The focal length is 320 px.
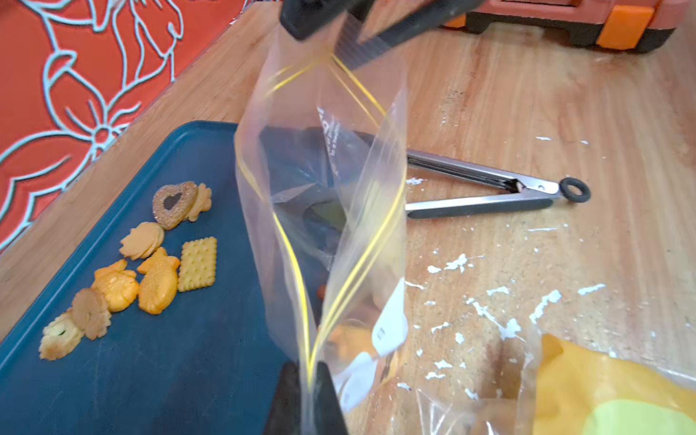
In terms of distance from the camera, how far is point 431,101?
1.286 ft

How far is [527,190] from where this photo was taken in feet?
0.947

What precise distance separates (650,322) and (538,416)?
0.118m

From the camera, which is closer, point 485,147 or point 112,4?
point 485,147

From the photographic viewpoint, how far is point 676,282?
0.836ft

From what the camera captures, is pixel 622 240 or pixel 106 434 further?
pixel 622 240

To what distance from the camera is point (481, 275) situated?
0.885 feet

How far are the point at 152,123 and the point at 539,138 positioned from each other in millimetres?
493

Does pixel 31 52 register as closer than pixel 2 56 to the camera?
No

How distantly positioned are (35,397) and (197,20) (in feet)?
1.921

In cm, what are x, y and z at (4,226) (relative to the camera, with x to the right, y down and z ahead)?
(-42.9, 1.1, 35.3)

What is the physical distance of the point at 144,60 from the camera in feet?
1.571

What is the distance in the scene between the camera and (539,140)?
341mm

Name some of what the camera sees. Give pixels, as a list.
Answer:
- resealable bag (322, 197)

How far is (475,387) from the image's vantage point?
229 millimetres

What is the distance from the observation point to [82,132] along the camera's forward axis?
0.414m

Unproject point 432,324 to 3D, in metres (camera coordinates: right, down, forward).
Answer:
(0.060, 0.073, 0.252)

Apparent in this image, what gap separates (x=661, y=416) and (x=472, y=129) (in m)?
0.254
